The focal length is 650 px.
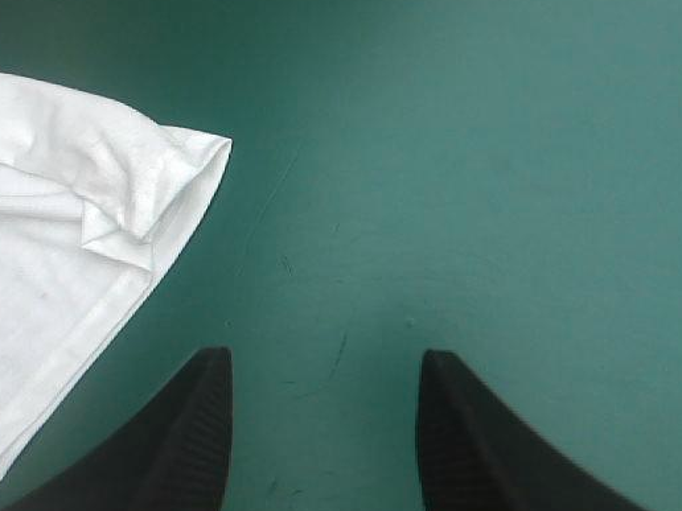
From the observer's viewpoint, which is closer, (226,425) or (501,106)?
(226,425)

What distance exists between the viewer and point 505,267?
36.0 cm

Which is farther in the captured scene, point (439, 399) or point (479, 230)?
point (479, 230)

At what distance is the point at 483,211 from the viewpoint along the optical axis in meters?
0.365

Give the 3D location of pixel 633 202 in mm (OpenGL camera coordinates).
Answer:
(156, 29, -357)

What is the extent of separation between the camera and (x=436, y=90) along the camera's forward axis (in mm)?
376

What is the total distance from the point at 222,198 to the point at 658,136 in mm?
244

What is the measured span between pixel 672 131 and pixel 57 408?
0.373 meters

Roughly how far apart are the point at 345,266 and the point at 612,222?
0.475 feet

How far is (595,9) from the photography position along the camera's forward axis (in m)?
0.370

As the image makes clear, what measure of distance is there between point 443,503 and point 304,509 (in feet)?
0.885

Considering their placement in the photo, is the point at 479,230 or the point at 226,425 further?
the point at 479,230

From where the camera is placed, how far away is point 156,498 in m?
0.074

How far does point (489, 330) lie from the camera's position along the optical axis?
1.170 feet

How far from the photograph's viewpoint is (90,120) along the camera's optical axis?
0.395 m

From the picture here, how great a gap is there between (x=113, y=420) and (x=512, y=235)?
24.5 cm

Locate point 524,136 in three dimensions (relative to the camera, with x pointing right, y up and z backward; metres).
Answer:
(0.102, 0.067, -0.367)

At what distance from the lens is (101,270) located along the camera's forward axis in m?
0.383

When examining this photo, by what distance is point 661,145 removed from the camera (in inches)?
14.11

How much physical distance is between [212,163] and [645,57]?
251 mm

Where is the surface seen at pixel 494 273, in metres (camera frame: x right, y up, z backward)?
(0.084, -0.010, -0.360)
